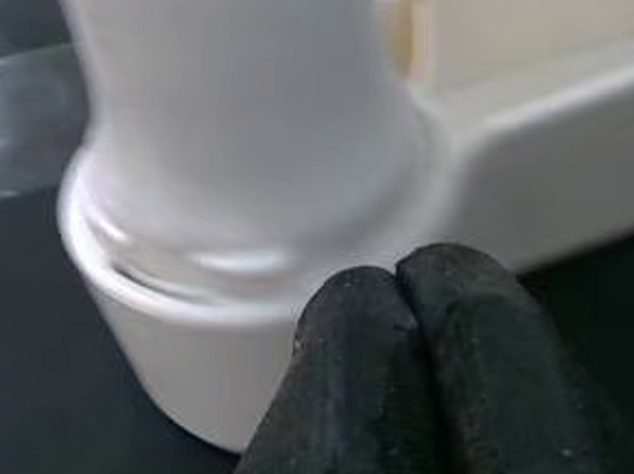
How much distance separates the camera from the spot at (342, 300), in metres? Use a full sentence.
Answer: Seen from the camera, the spot at (342, 300) lies at a depth of 0.084 metres.
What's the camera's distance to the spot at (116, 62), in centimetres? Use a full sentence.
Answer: Looking through the camera, the spot at (116, 62) is about 12.0 centimetres away.
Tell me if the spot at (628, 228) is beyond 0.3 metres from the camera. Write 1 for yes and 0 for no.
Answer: 0
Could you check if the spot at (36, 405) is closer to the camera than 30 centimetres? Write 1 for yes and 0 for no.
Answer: 1
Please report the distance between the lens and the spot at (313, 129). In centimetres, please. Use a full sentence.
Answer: From the viewpoint of this photo, the spot at (313, 129) is 12.6 centimetres away.
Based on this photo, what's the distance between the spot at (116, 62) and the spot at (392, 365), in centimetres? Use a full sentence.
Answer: The direct distance between the spot at (116, 62) and the spot at (392, 365) works out to 6.8 centimetres.
